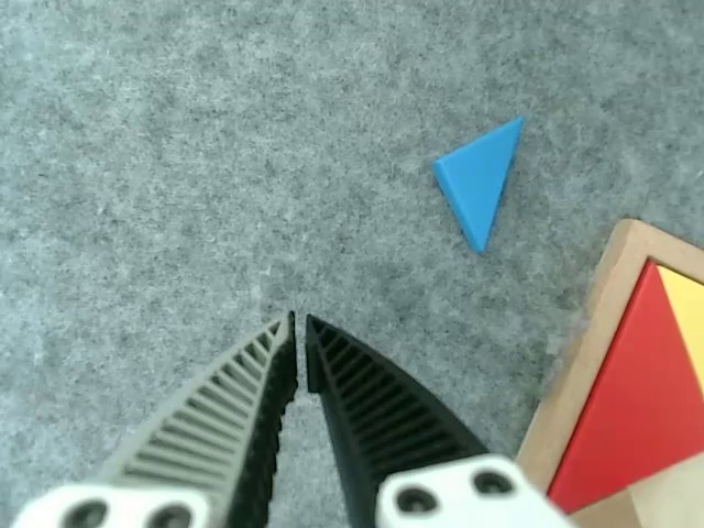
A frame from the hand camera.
Estimate the distance between the camera and the spot at (507, 98). Give it in millimeters. Format: JSON
=> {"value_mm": 176}
Estimate the distance between the camera and the spot at (509, 249). Give it in millimeters. Format: JSON
=> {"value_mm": 174}
Estimate the distance between the camera and the small light blue triangle at (479, 182). Give it in millimeters. Format: JSON
=> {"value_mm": 167}
Estimate the distance between the camera and the spot at (562, 143). Give it in millimeters. Format: JSON
=> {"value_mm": 177}
Estimate the distance between the camera and the spot at (482, 138). Give it in millimeters. Format: JSON
=> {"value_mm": 168}
Estimate the distance between the camera and the spot at (300, 444). Give it in millimeters. Format: JSON
=> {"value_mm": 166}
Range to the spot at (18, 147) (millimeters)? Format: JSON
=> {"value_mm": 165}
Give me the range from the camera to the spot at (353, 32). Give it in millimeters. Format: JSON
=> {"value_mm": 174}
